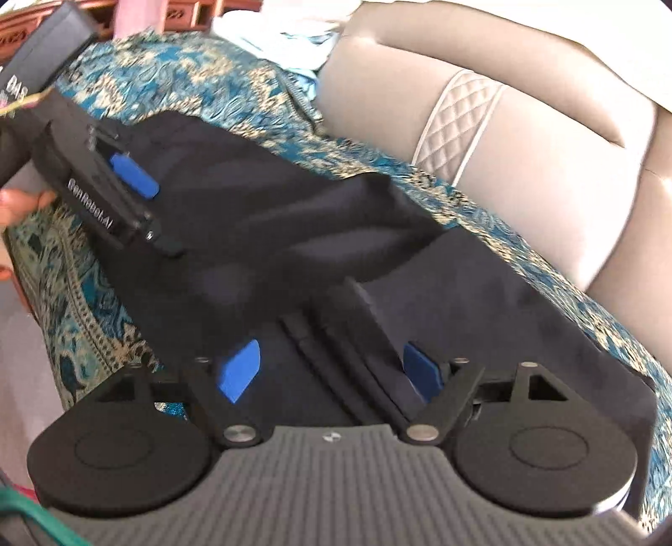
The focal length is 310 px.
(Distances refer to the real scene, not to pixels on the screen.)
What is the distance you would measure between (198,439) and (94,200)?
13.8 centimetres

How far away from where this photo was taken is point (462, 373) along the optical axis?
8.0 cm

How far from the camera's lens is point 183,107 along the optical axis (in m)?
0.416

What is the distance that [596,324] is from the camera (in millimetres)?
267

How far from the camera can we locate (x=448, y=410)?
0.207 ft

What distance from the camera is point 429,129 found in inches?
18.83

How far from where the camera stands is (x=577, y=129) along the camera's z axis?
0.362 m

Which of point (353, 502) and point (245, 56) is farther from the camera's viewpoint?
point (245, 56)

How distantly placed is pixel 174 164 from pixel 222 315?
0.199m

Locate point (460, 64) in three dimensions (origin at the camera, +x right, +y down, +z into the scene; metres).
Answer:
(0.243, -0.381, 0.466)

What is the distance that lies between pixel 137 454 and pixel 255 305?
0.148 m

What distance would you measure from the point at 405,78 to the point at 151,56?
46.4cm

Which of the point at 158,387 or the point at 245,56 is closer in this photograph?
the point at 158,387

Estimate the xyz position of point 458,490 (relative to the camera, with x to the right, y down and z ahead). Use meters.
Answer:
(0.021, 0.038, 0.039)

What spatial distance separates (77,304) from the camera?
0.166 m

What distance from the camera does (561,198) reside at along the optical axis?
1.263 ft

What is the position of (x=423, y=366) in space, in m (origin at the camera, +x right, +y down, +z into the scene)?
(0.032, 0.036, 0.104)

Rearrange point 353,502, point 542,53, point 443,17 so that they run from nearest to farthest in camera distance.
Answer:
point 353,502 < point 542,53 < point 443,17

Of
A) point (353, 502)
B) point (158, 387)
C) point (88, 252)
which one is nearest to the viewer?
point (353, 502)

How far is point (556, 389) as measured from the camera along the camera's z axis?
0.221 ft

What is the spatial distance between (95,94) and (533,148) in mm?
678

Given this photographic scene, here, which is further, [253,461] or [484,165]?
[484,165]

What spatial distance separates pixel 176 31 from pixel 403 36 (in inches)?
35.56
